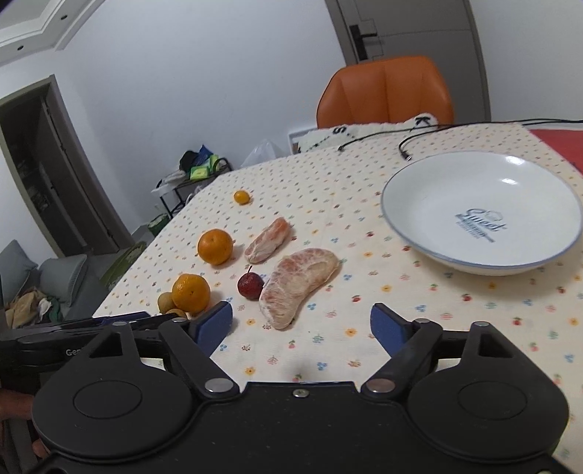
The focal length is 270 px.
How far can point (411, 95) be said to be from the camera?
73.2 centimetres

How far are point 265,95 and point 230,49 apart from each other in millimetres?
419

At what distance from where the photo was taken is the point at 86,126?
2.00 meters

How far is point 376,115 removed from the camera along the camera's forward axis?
84.7 cm

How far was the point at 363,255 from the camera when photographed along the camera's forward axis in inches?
9.98

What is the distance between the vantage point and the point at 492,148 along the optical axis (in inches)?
13.56

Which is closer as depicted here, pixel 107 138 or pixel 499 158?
pixel 499 158

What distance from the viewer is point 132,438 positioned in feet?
0.11

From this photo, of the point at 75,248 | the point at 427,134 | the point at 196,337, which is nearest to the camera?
the point at 196,337

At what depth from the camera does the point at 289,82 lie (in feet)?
5.12

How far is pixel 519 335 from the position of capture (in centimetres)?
12.9

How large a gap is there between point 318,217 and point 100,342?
291 mm

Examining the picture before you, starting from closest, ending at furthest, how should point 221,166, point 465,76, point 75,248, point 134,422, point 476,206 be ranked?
point 134,422, point 476,206, point 465,76, point 221,166, point 75,248

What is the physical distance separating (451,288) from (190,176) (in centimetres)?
193.3

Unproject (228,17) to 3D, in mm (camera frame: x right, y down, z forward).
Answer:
(-424, -1431, 1338)

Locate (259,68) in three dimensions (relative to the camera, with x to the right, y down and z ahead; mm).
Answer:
(-217, -1087, 1540)

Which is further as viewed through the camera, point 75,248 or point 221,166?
point 75,248

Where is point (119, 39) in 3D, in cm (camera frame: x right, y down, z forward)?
(-142.5, -161.0, 147.6)

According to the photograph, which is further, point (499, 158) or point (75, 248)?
point (75, 248)

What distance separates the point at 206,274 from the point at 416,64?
0.85 metres

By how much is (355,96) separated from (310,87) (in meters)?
0.85

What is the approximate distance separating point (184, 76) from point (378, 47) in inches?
52.49

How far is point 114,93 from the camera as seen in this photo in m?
1.79
